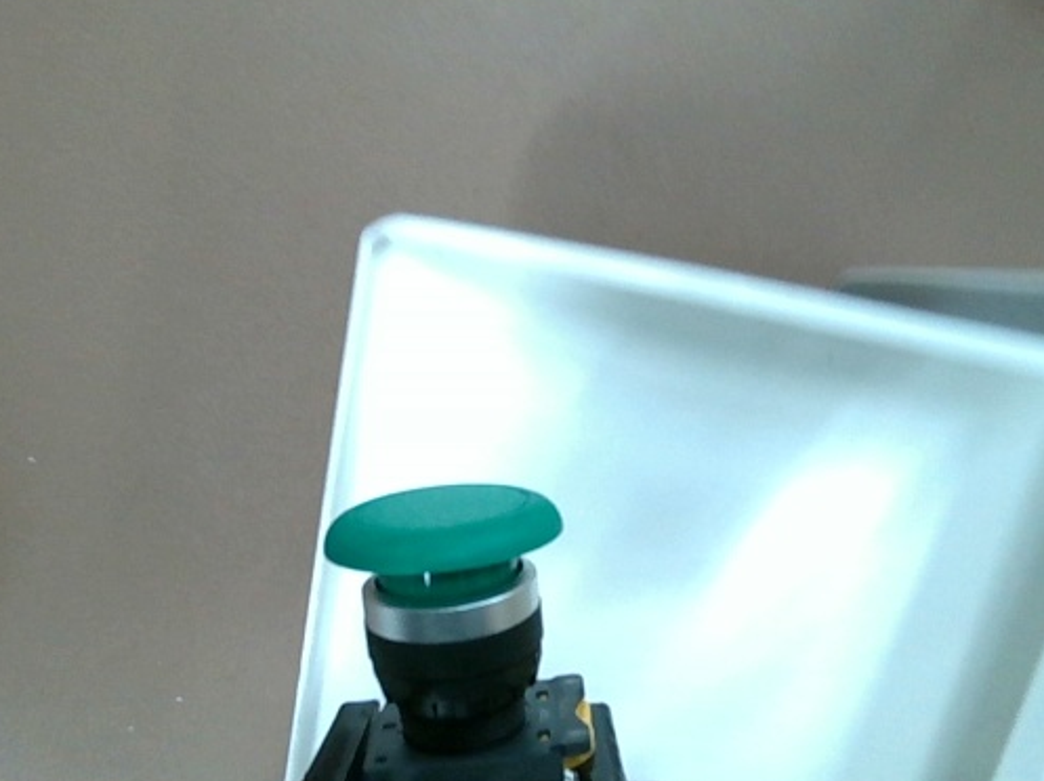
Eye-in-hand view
What's the depth to the green cap located at (465, 536), in inches?

Approximately 4.9 in

Along whichever side is longest, how long is the green cap located at (465, 536), in inches?

Approximately 1.3 in

